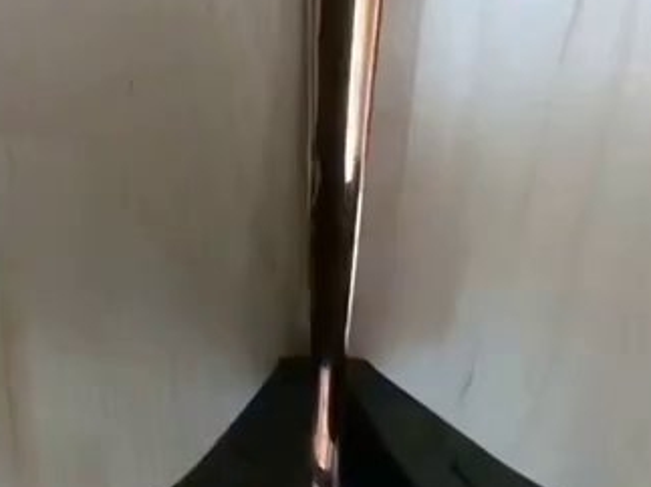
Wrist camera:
The camera sees the point at 424,159 at a depth of 3.7 in.
The camera sees the point at 234,252 at a depth of 3.8 in.
The camera sees the point at 583,423 at a depth of 4.3 in.
